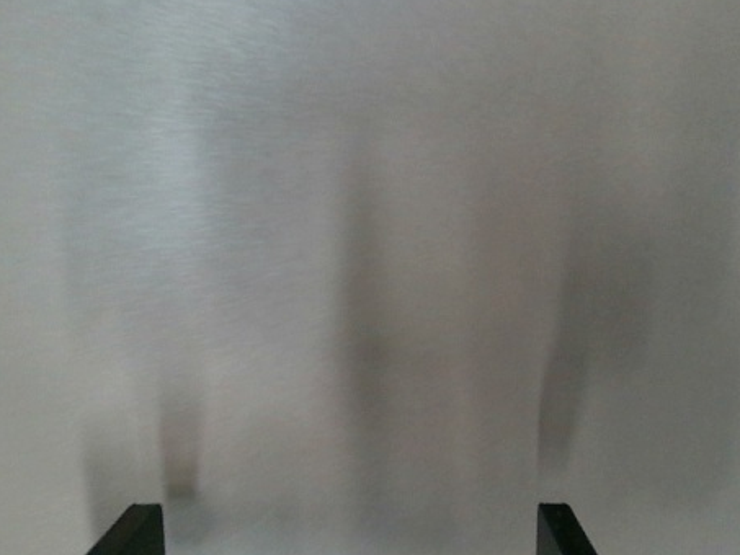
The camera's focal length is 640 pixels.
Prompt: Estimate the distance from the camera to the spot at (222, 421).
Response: 154 mm.

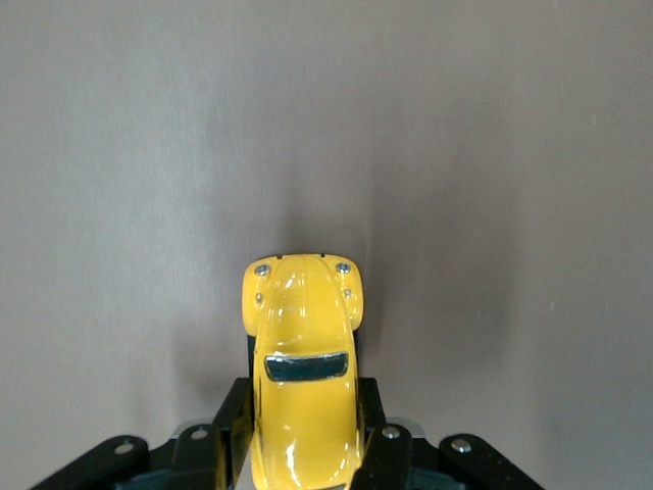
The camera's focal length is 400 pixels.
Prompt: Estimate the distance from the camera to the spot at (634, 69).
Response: 174 mm.

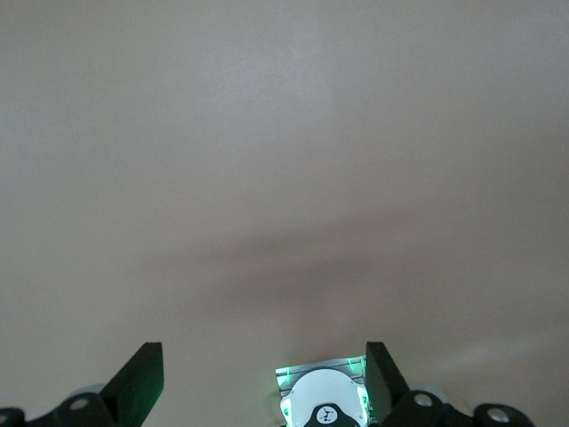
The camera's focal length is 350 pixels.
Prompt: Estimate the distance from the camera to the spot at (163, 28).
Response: 566 mm.

